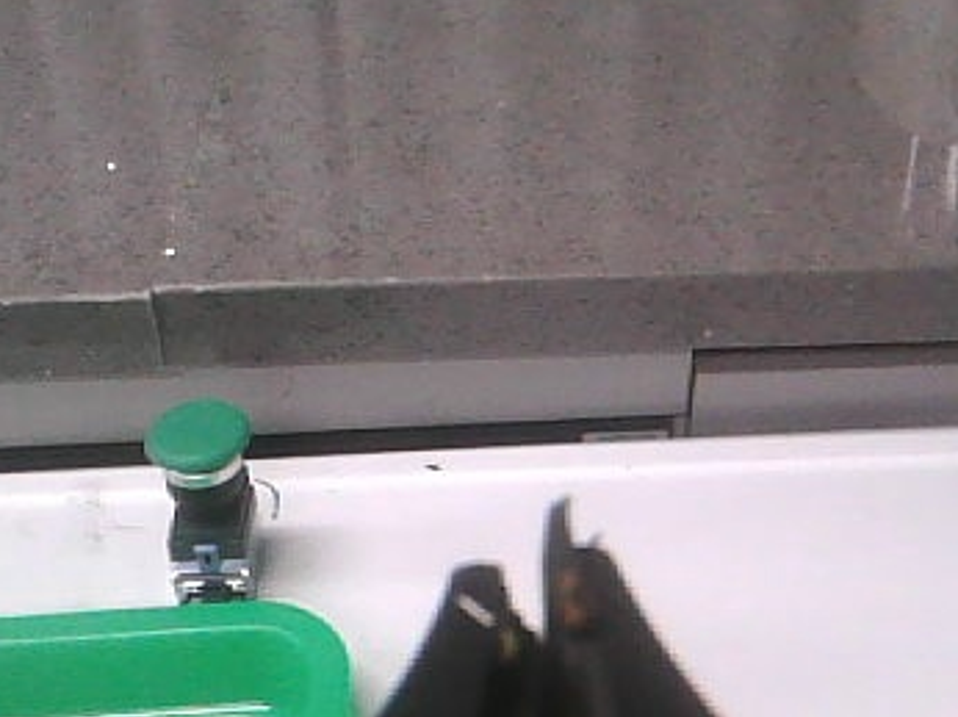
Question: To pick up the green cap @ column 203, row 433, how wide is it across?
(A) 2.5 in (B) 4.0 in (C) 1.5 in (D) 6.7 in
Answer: (C)

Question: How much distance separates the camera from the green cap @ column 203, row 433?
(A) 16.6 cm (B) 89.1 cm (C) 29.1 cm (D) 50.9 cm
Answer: (D)

